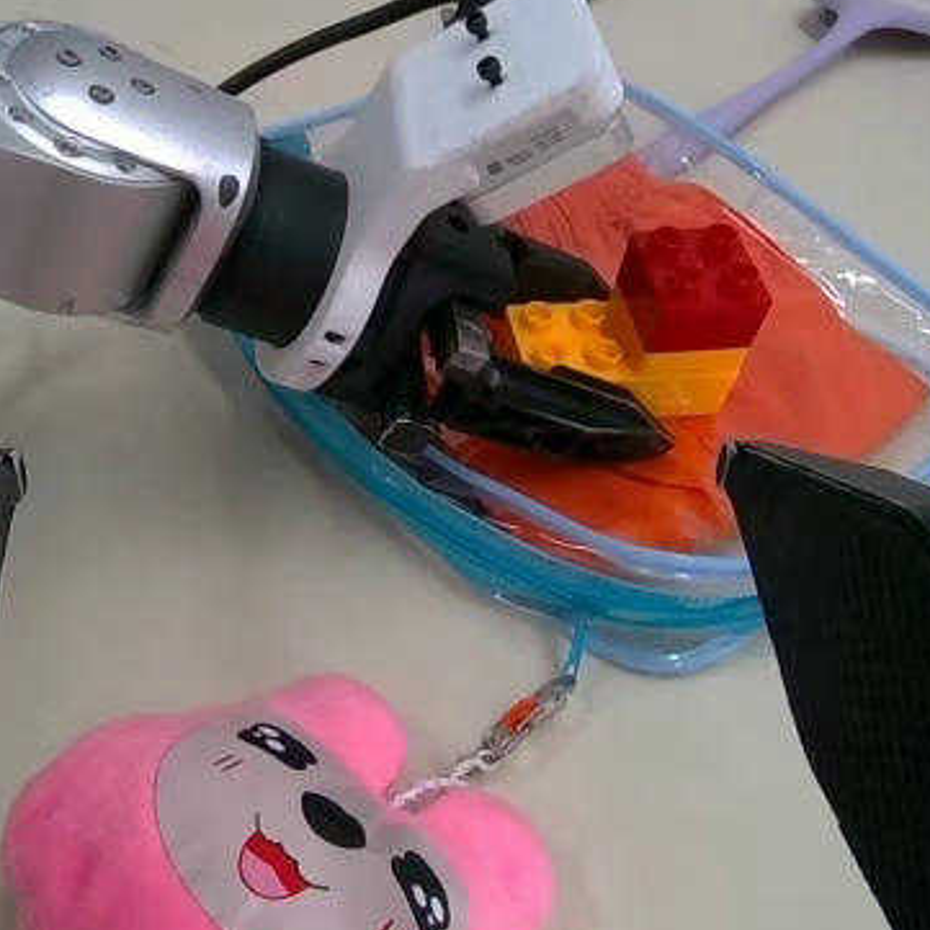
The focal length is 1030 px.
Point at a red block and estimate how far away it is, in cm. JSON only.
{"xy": [691, 284], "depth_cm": 29.5}
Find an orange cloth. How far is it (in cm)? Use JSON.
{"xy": [817, 387], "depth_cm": 33.7}
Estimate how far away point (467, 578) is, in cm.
29.3
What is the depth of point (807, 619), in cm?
8.7
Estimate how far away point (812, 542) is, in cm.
8.7
